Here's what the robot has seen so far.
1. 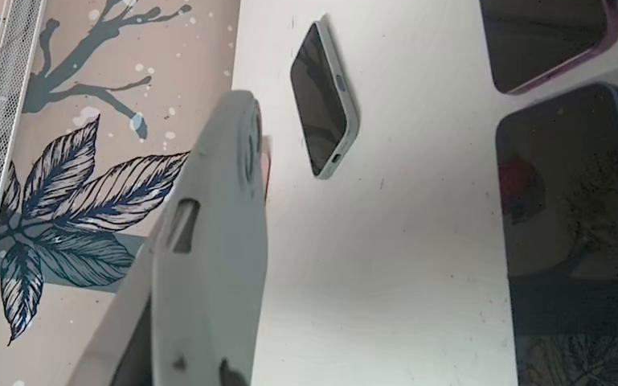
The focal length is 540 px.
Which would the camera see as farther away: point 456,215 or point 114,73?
Point 114,73

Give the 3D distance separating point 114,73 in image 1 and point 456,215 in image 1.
Roughly 65.6cm

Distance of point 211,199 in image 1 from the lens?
Roughly 13.1cm

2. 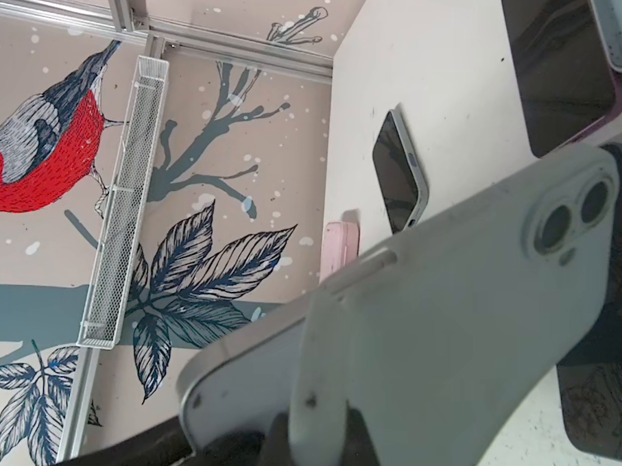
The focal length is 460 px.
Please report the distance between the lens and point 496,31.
Roughly 37.3cm

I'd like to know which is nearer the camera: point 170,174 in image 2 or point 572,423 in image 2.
Point 572,423 in image 2

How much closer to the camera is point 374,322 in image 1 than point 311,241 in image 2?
48.7cm

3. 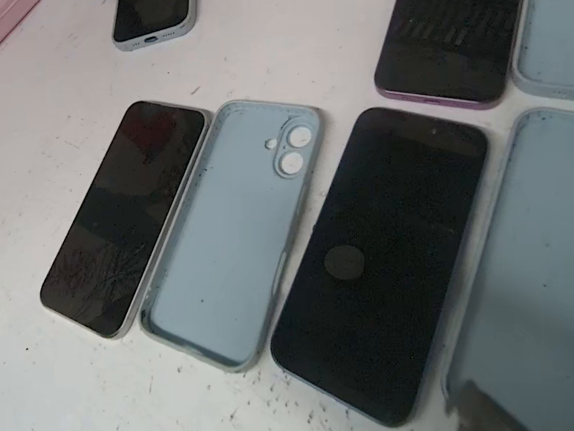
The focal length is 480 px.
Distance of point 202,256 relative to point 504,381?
Roughly 16.0cm

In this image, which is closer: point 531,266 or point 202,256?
Point 531,266

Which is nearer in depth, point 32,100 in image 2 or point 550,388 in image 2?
Point 550,388 in image 2

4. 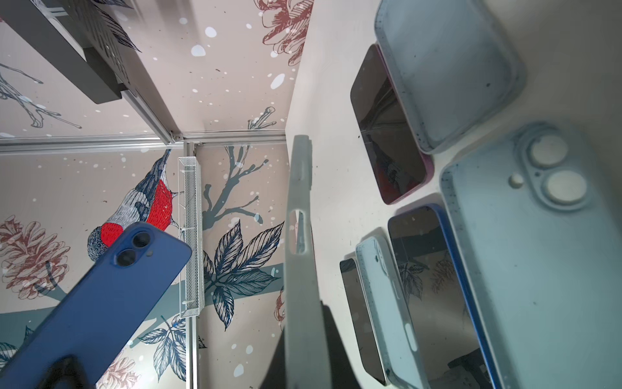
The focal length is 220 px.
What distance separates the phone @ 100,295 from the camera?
Roughly 19.5cm

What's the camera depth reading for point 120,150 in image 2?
Roughly 80.1cm

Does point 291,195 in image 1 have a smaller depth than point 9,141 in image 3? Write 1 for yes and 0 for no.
0

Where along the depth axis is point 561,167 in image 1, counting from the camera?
Roughly 29.0cm

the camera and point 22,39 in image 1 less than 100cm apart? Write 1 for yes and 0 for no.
1

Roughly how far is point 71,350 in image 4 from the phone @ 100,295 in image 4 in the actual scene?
Roughly 4.4cm

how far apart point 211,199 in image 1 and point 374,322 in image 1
Roughly 31.7cm

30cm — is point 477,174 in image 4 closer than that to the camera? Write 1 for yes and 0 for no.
1

